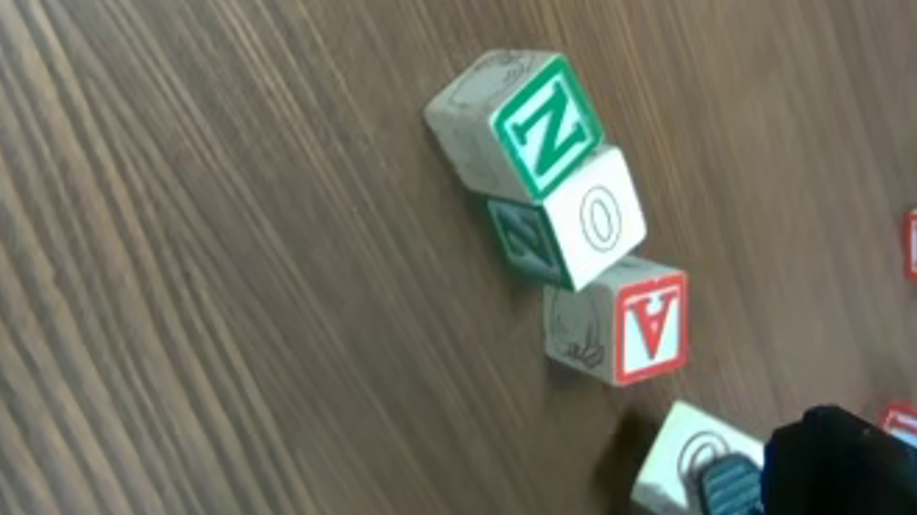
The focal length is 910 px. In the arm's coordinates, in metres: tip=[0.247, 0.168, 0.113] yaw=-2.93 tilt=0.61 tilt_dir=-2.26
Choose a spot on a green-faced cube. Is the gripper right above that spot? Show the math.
Green-faced cube: at (511, 118)
Going straight down, the gripper lands at: (81, 235)
Gap right in the picture: about 0.100 m
Gap up in the picture: about 0.027 m
Picture right, in the arm's axes = (cos(yaw), sin(yaw)) = (cos(-2.93), sin(-2.93)) = (-0.978, -0.210)
Picture up, in the arm's axes = (-sin(yaw), cos(yaw)) = (0.210, -0.978)
Move = gap right * picture right + gap up * picture up = 0.100 * (-0.978, -0.210) + 0.027 * (0.210, -0.978) = (-0.092, -0.047) m
New position = tip + move = (0.247, 0.168) + (-0.092, -0.047) = (0.155, 0.121) m
Length of the move = sqrt((-0.092)^2 + (-0.047)^2) = 0.103 m
Lined up (within 0.02 m)? 0.103 >= 0.02, so no
